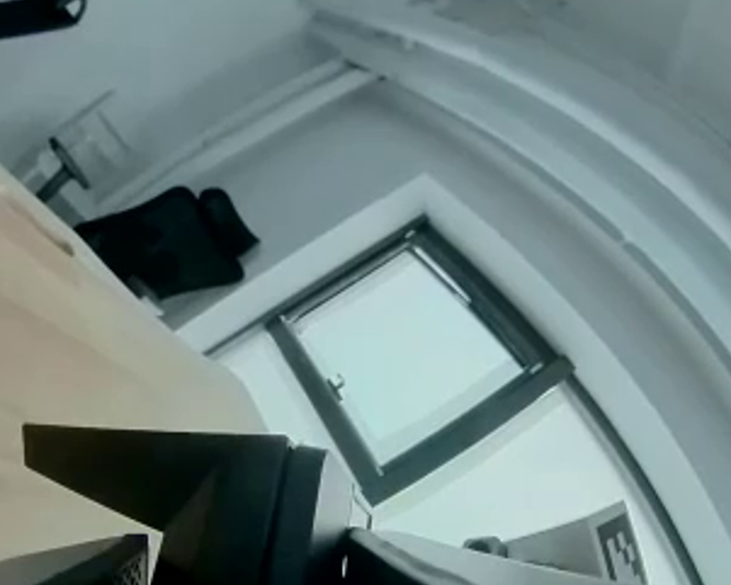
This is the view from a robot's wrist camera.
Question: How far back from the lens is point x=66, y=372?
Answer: 21.0 centimetres.

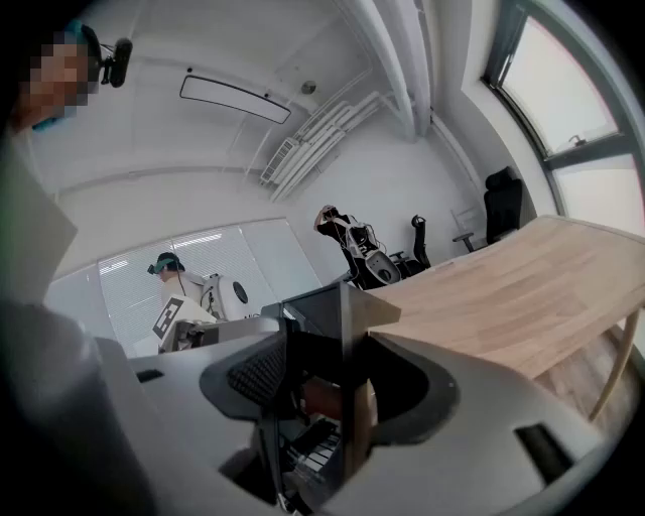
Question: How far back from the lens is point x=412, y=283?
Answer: 76.2 centimetres.

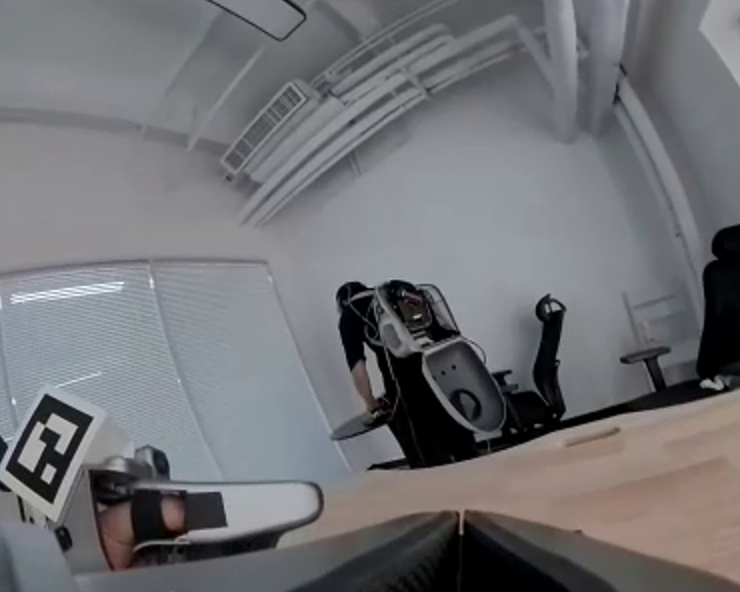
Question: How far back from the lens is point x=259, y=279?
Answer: 277.3 centimetres.

